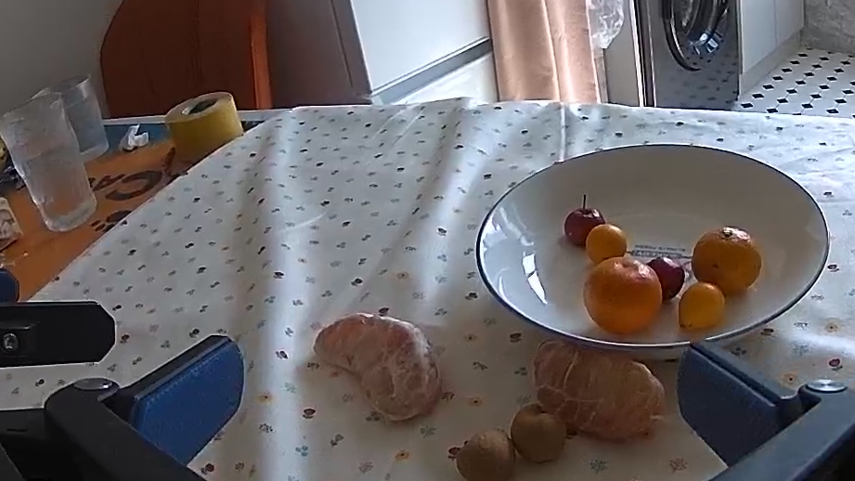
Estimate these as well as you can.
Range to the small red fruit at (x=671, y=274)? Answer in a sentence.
Relative to the camera, the small red fruit at (x=671, y=274) sits at a depth of 37.5 centimeters.
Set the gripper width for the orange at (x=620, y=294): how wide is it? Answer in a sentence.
Side to side, the width of the orange at (x=620, y=294) is about 4.1 centimeters.
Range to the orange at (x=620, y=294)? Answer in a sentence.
The camera sees the orange at (x=620, y=294) at a depth of 35.2 centimeters.
